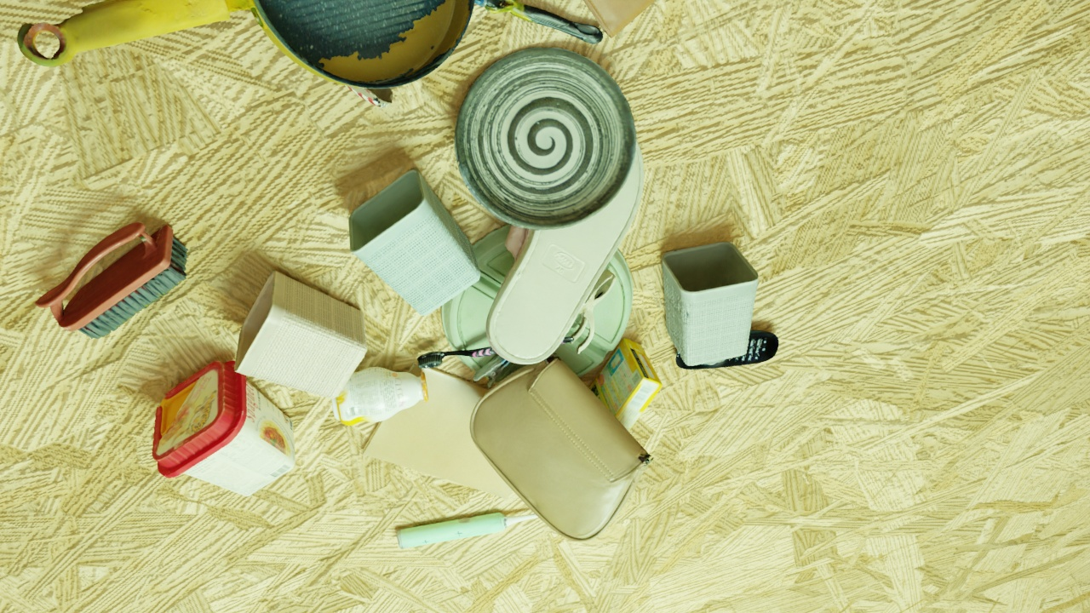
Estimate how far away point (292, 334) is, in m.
0.790
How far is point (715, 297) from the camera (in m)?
0.869
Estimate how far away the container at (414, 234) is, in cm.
80.4
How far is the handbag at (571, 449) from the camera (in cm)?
90.1
